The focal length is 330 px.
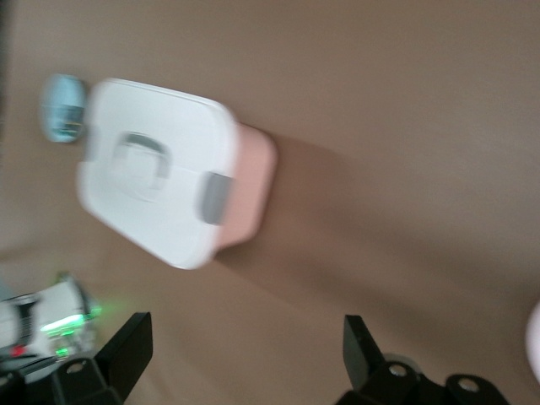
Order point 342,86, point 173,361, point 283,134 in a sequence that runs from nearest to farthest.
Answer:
point 342,86
point 283,134
point 173,361

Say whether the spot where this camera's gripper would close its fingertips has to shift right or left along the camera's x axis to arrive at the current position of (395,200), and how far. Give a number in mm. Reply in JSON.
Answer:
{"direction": "right", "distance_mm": 179}

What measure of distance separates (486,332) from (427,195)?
18.0 cm

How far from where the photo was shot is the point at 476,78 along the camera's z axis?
392 millimetres

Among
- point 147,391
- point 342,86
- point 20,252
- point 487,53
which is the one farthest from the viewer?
point 20,252

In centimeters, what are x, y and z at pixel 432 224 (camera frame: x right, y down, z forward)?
(20.8, 2.6, 42.1)

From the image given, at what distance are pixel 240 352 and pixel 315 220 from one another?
0.287m

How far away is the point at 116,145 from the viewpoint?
0.534 m

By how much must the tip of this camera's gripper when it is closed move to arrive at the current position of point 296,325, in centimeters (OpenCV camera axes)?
(5.1, 13.8, 36.7)

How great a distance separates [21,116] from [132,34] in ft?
2.039

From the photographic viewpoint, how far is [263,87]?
558 mm

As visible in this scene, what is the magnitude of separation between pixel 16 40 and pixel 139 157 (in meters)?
1.010

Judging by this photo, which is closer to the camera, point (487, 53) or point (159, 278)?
point (487, 53)

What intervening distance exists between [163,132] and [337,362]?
1.410 ft

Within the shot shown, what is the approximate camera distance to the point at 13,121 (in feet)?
3.663

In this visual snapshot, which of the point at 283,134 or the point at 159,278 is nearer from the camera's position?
the point at 283,134

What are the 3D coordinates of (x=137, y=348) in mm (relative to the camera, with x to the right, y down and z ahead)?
(-56, 59, 134)

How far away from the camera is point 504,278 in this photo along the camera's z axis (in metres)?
0.380

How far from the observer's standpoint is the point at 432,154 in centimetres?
41.9

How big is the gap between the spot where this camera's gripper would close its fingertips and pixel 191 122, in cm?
33.3

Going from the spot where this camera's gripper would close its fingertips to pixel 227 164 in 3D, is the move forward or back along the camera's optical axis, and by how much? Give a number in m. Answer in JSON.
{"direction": "forward", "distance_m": 0.248}

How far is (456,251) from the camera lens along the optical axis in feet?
1.334

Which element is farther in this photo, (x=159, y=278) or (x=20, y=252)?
(x=20, y=252)

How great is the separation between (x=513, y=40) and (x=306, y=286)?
41.6cm

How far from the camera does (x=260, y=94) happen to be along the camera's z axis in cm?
56.2

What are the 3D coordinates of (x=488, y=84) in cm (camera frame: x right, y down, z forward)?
(25.8, -14.2, 38.5)

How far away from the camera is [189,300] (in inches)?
26.20
